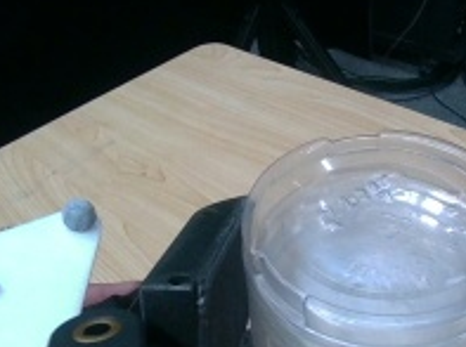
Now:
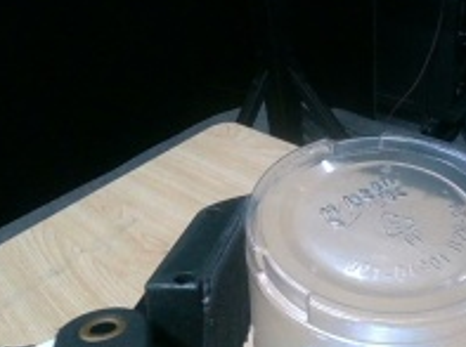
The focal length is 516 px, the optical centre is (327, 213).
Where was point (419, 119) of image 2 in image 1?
[418, 60]
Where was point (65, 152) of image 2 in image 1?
[44, 85]
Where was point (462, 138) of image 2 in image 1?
[461, 80]
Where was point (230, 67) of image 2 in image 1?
out of view
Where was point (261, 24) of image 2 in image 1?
out of view
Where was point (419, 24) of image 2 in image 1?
out of view
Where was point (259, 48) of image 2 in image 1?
out of view
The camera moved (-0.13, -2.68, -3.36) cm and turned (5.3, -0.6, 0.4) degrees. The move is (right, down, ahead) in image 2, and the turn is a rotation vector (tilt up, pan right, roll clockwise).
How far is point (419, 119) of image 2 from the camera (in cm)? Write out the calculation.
Match in image 1: (418, 60)
Lens distortion: small
Without the rotation = (418, 60) rotated by (-5.3, 0.6, -0.4) degrees = (421, 110)
Disparity in y = 110 - 119 = -9 px, too small to triangulate
Depth ≈ 166.0 cm
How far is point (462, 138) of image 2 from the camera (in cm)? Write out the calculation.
Match in image 1: (461, 80)
Lens distortion: small
Without the rotation = (461, 80) rotated by (-5.3, 0.6, -0.4) degrees = (463, 129)
Disparity in y = 129 - 138 = -9 px, too small to triangulate
Depth ≈ 174.6 cm
